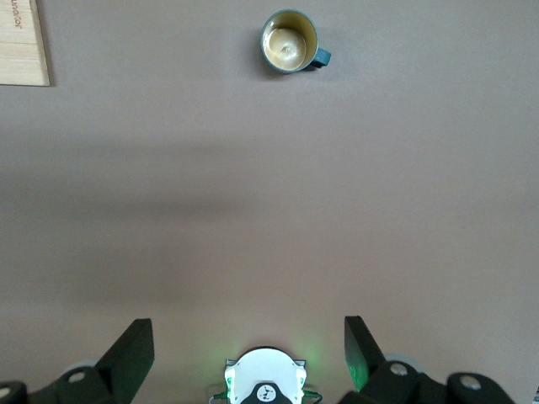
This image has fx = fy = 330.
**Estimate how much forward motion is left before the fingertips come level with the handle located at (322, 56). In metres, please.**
0.350 metres

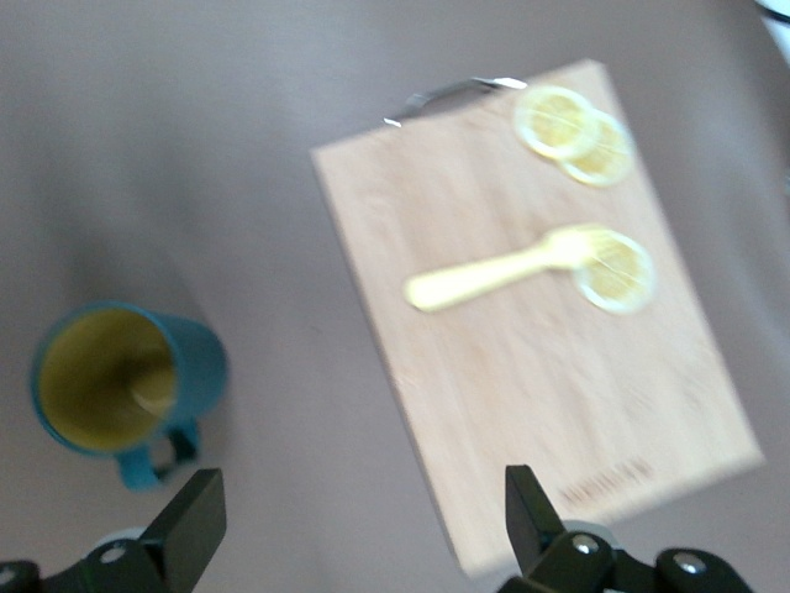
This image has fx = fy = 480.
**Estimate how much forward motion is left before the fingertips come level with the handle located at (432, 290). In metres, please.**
0.185 metres

